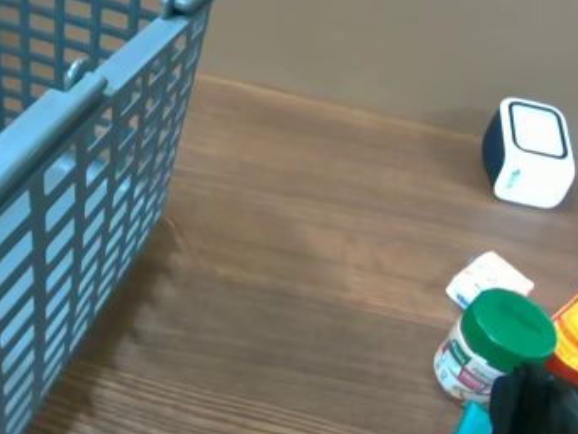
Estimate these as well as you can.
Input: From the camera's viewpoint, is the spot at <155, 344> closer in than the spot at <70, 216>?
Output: Nope
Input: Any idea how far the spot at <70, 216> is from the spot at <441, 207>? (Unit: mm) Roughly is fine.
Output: 507
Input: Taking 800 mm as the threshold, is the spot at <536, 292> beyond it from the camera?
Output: Nope
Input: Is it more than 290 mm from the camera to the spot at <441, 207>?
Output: Yep
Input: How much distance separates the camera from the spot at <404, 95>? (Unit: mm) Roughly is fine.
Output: 806
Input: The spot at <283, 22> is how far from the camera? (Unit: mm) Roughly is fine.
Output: 746
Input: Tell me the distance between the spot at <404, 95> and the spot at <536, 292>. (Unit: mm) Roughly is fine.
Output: 339
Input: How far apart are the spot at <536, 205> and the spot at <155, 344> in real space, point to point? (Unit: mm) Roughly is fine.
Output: 514
